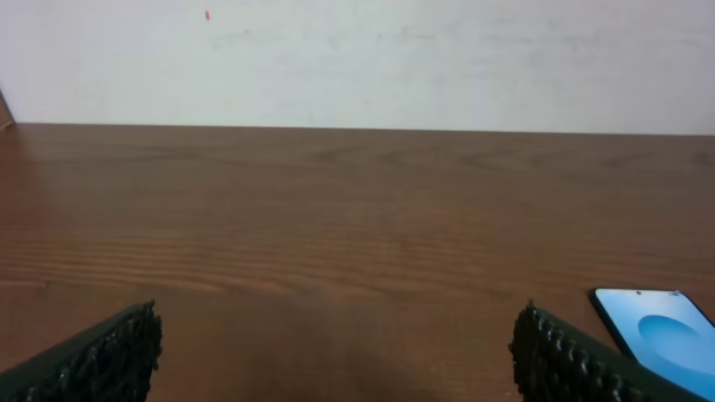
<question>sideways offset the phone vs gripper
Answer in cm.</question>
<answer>Right by 24.1 centimetres.</answer>
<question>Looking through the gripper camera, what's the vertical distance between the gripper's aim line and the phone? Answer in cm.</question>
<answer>Down by 14.7 centimetres.</answer>
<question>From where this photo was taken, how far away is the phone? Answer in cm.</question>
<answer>28.5 centimetres.</answer>
